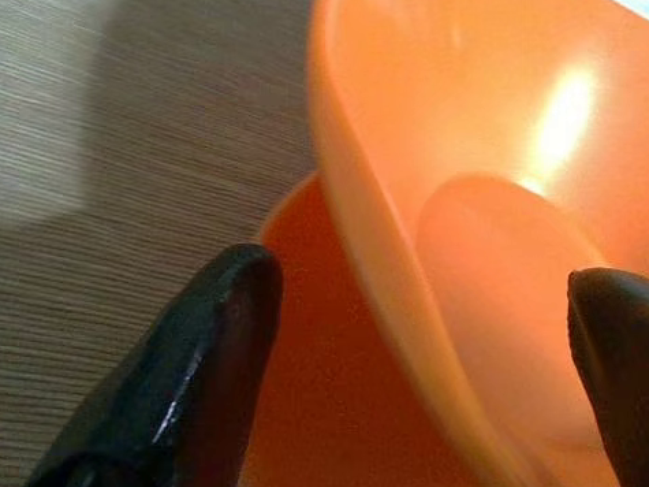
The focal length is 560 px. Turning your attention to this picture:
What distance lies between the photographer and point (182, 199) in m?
0.14

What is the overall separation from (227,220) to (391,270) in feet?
0.22

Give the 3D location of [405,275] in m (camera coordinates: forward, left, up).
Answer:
(0.081, -0.012, -0.005)

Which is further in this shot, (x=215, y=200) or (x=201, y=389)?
(x=215, y=200)

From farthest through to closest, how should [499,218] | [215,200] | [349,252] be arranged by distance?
[499,218]
[215,200]
[349,252]

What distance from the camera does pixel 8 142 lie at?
126 mm

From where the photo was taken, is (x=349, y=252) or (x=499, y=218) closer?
(x=349, y=252)

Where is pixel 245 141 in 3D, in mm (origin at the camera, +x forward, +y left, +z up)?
(155, 22, 28)

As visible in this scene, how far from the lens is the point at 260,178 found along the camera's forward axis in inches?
5.89

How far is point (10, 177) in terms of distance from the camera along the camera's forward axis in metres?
0.12

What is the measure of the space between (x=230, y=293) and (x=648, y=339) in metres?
0.06

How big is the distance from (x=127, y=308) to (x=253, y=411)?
43 millimetres

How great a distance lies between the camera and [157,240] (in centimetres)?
12.8

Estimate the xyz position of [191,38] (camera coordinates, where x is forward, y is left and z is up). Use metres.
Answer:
(0.168, 0.040, 0.061)

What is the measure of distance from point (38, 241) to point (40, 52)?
55mm

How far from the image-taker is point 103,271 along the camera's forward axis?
11.9 cm

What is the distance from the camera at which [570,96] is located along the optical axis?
0.18 m

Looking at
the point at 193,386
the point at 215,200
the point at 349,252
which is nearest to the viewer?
the point at 193,386

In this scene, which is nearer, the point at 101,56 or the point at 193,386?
the point at 193,386

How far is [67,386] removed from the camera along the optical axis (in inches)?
4.14

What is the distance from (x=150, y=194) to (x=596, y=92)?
0.480 feet

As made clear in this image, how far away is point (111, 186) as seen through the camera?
0.13 metres

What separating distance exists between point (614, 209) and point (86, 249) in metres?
0.16
